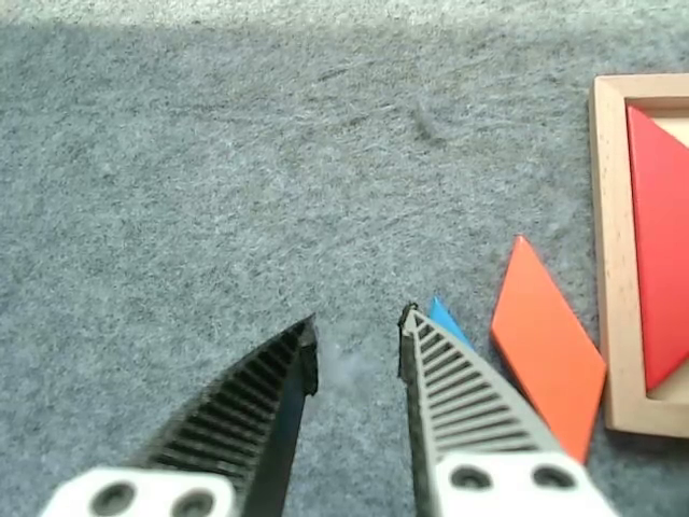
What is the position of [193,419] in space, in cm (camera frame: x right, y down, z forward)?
(-2.8, 3.0, 9.0)

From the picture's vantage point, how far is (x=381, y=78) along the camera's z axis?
200 mm

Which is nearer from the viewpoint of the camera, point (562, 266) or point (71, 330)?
point (562, 266)

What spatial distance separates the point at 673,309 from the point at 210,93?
0.634ft

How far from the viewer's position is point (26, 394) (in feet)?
0.615

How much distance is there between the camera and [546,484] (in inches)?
2.98

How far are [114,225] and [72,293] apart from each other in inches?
1.25

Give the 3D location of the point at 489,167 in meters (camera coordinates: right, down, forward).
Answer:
(0.053, -0.033, 0.179)

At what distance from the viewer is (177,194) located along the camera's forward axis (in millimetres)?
202

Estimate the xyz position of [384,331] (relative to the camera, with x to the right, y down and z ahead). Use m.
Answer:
(0.014, 0.025, 0.167)

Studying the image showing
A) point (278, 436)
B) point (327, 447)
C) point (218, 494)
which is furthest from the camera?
point (327, 447)

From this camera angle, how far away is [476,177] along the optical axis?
0.179 meters

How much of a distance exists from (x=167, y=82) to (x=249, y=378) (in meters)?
0.170

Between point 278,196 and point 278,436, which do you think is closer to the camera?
point 278,436

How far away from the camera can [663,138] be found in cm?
16.1

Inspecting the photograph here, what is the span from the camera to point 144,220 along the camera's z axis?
202 mm

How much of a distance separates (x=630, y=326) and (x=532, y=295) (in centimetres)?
2.9

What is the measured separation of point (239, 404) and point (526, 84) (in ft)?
0.523

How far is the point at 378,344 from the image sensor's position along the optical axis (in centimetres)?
16.6

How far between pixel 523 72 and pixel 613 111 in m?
0.038

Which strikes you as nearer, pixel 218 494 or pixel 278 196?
pixel 218 494

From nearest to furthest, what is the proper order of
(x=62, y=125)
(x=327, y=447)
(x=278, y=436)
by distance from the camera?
(x=278, y=436) → (x=327, y=447) → (x=62, y=125)

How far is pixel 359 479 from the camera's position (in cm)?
15.5
